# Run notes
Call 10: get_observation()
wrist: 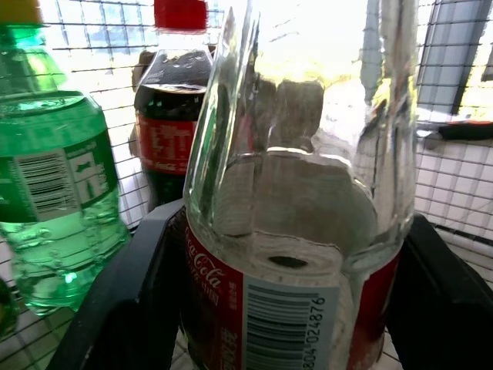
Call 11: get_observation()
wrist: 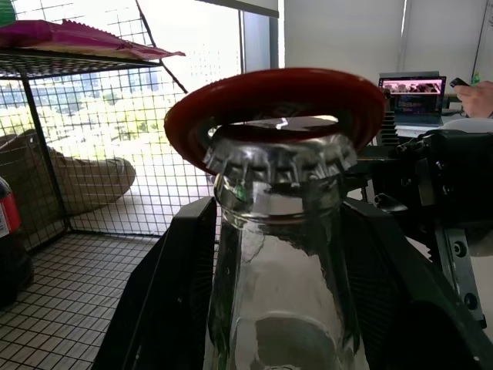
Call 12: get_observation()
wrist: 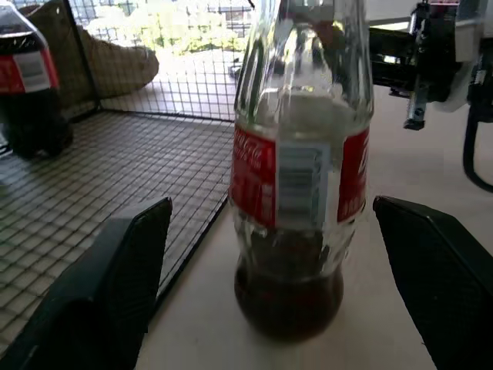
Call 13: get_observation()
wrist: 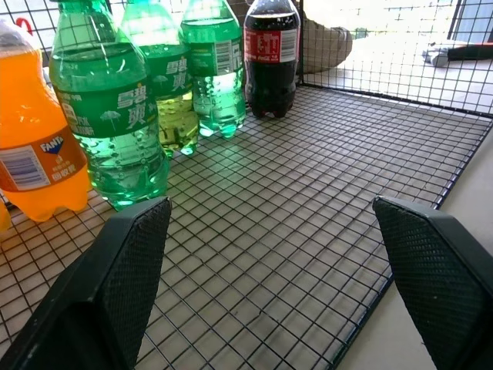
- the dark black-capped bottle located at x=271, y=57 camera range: 34 centimetres
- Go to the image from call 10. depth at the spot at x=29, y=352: 16 centimetres
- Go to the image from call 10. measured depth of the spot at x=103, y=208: 16 centimetres
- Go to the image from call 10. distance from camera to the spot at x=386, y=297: 6 centimetres
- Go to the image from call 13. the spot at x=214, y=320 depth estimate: 16 centimetres
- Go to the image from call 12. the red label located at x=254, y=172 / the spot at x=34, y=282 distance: 16 centimetres
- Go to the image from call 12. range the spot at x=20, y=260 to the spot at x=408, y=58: 29 centimetres
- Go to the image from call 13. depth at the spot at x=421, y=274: 8 centimetres
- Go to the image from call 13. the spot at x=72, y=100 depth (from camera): 19 centimetres
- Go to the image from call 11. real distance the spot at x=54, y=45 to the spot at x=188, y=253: 17 centimetres
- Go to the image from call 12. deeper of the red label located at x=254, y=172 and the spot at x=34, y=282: the spot at x=34, y=282
